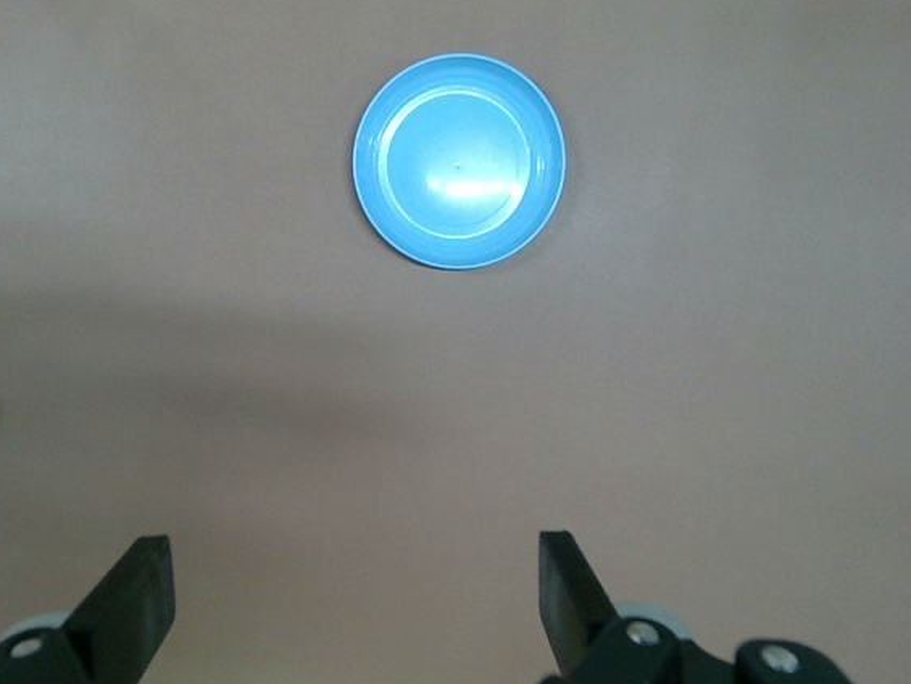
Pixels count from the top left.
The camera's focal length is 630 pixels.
The picture puts the blue plate at a depth of 595 mm.
The physical width of the blue plate comes out to 197 mm.
